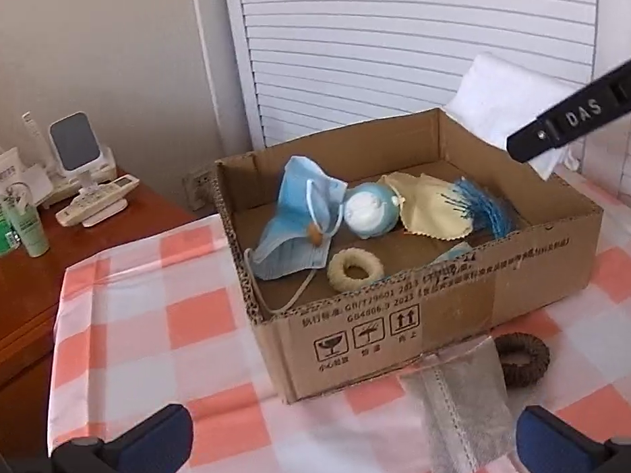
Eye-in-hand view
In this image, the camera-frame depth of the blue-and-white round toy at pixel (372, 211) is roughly 39.2 cm.
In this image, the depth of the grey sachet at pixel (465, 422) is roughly 27.0 cm.
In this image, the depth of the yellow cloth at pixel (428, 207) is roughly 40.4 cm.
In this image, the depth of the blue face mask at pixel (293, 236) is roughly 39.1 cm.
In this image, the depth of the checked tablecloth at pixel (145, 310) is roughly 40.3 cm.
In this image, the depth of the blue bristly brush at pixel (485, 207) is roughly 40.0 cm.
